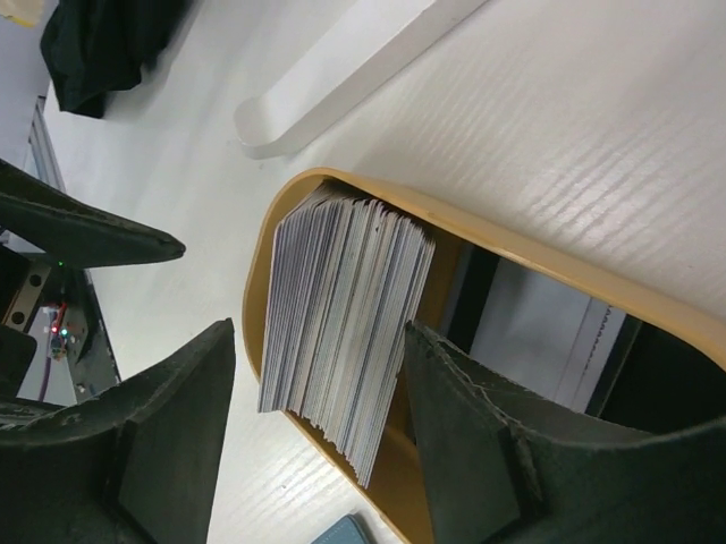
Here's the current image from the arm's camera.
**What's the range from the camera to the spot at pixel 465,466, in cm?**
8.8 cm from the camera.

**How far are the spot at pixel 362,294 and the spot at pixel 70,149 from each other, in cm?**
It comes to 55.4 cm.

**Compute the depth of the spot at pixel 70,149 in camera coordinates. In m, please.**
About 0.562 m from the camera.

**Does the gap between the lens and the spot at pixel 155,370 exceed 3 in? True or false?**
true

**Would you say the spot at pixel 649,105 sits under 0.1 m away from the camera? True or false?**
false

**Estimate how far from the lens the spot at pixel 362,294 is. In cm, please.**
16.3 cm from the camera.

